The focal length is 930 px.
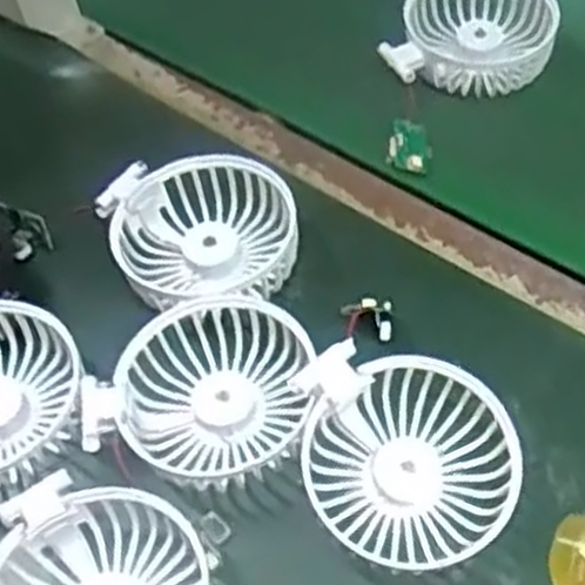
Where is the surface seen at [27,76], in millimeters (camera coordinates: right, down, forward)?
(-153, -125, 576)

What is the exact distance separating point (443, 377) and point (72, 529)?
168mm

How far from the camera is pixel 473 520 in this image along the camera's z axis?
1.271 ft

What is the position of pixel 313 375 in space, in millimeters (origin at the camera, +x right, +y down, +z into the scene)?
(9, 35, 393)

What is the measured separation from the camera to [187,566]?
39.4 centimetres

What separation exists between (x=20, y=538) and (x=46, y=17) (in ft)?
1.109

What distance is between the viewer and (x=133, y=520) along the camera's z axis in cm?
40.7

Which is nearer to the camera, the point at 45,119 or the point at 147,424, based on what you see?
the point at 147,424

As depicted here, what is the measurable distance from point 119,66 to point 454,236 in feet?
0.798

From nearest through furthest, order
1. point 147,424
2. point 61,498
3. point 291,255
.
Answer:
point 61,498
point 147,424
point 291,255

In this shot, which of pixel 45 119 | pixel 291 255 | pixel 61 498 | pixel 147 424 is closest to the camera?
pixel 61 498

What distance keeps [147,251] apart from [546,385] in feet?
0.700

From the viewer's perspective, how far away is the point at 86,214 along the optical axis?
0.488m

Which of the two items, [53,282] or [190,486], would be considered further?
[53,282]

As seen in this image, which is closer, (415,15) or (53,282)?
(53,282)

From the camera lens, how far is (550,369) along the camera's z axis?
1.377 ft

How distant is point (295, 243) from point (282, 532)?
14.5cm

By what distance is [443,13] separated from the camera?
0.573 meters

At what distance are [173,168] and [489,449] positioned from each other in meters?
0.212

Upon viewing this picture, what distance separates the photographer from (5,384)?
0.443 meters

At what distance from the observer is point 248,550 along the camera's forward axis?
1.328 feet

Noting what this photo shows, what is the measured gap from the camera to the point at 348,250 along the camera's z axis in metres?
0.477

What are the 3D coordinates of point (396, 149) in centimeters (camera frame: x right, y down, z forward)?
(5.8, -7.8, 51.5)
